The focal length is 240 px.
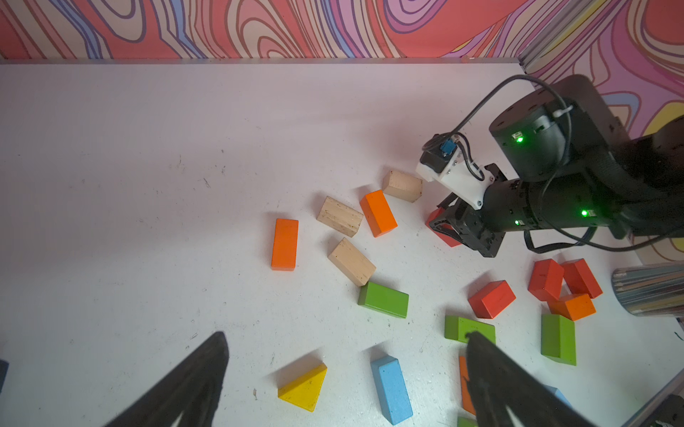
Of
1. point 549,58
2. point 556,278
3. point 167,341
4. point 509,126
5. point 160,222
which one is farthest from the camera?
point 549,58

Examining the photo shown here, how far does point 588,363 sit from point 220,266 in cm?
58.7

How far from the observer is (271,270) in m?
0.318

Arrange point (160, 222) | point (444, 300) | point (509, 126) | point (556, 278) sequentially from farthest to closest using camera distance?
point (556, 278) → point (444, 300) → point (160, 222) → point (509, 126)

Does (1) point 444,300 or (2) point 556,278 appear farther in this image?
(2) point 556,278

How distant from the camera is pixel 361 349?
0.313 meters

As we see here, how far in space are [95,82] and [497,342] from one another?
2.284ft

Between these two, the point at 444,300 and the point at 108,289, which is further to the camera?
the point at 444,300

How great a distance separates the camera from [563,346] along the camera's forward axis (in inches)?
14.07

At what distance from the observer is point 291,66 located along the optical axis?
0.449 m

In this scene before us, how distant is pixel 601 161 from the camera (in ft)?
0.643

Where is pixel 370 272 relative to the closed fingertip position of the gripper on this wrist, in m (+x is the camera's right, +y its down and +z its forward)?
(0.036, 0.028, 0.226)

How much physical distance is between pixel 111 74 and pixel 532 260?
29.41 inches

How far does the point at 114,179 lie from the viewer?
30.9 centimetres

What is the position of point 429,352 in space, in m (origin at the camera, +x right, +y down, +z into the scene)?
(0.120, 0.187, 0.333)

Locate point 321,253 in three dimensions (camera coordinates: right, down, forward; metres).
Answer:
(-0.031, 0.058, 0.342)

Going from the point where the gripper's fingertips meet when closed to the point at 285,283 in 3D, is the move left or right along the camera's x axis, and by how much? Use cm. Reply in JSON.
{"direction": "left", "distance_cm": 7.7}

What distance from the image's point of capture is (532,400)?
6.2cm

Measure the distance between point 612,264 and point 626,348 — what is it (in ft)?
0.475

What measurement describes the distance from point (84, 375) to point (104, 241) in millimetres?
132

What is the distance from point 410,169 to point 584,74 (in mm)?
561

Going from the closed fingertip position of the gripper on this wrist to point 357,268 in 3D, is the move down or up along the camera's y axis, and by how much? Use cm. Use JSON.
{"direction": "down", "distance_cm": 2.3}

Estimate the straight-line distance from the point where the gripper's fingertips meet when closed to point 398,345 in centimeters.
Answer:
27.2

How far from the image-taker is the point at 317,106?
1.412 ft

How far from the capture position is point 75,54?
1.171 ft

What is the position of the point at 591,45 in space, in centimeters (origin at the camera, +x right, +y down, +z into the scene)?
(59.4, -37.0, 57.1)

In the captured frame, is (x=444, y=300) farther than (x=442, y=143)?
Yes
